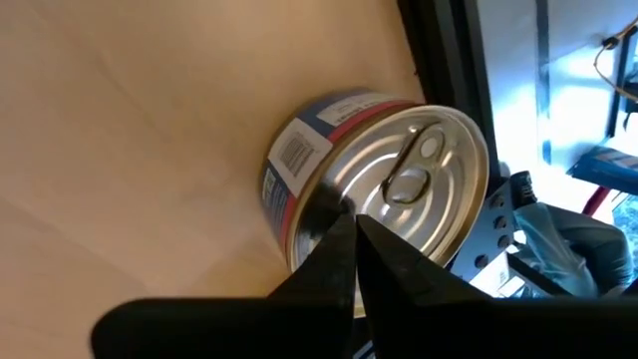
The camera is separated from the tin located at (384, 179) by 12.5 centimeters.
In the real scene, the tin located at (384, 179) and pixel (348, 290) are separated by 7.0 centimeters, point to point.
Of pixel (348, 290) and pixel (223, 281), the camera is farther from pixel (223, 281).
In camera coordinates, pixel (255, 120) has a depth of 11.7 centimeters.
Relative to pixel (257, 45), pixel (409, 174) is further back by 2.3 centimeters.
